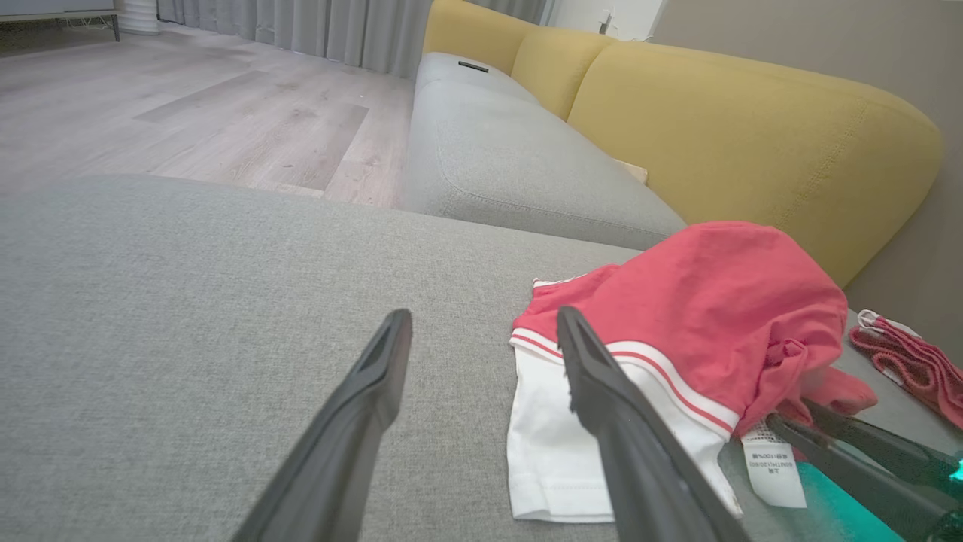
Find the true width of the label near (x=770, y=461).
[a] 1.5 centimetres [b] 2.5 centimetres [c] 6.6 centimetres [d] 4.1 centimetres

b

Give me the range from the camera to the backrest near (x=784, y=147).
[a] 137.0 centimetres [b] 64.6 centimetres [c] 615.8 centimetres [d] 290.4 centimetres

b

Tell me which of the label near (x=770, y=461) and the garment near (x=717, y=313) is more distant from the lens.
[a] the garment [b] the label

a

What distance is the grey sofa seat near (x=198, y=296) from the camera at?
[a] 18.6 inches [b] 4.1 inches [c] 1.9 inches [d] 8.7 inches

d

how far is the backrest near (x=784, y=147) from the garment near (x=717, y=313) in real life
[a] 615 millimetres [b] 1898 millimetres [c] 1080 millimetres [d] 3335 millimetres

a

